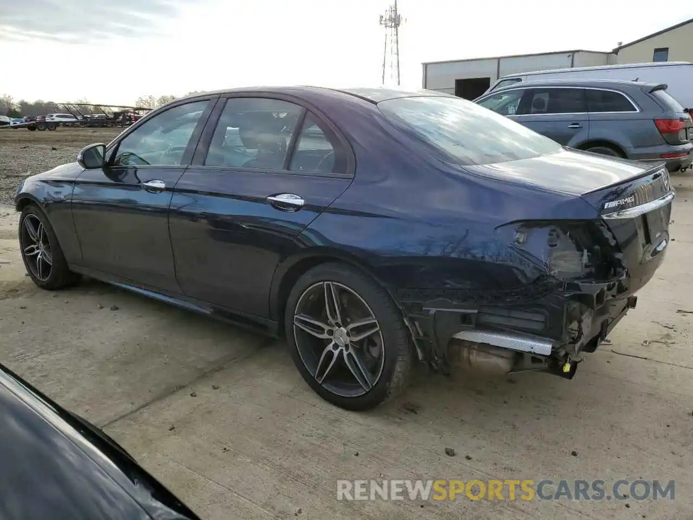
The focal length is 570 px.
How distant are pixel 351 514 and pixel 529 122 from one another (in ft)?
27.8

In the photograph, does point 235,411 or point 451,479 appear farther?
point 235,411

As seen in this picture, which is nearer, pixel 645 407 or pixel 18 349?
pixel 645 407

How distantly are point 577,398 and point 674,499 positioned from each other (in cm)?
81

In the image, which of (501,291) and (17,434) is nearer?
(17,434)

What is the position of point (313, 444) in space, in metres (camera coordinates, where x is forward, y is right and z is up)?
(2.74, -0.16, -0.88)

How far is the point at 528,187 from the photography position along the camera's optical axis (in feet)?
8.01

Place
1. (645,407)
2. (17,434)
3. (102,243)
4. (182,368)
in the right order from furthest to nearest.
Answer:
(102,243) → (182,368) → (645,407) → (17,434)

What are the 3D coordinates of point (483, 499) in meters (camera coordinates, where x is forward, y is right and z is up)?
(2.38, 0.57, -0.99)

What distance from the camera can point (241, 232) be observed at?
3.21 meters

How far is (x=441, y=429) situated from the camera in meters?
2.87

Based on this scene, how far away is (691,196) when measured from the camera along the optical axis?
9430 millimetres

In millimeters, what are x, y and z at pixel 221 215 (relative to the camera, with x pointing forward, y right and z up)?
(3299, -717, 254)

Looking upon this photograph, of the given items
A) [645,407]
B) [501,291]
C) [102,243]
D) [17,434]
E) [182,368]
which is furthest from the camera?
[102,243]

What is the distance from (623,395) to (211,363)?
2.41 metres

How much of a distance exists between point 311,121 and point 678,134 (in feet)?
24.5

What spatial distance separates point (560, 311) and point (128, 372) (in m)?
2.52

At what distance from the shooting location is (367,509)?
7.66ft

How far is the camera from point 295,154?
10.3 ft

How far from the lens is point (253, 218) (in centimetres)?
314

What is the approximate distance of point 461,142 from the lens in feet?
9.70

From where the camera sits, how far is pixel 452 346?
2598mm

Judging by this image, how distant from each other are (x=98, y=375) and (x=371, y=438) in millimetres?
1750
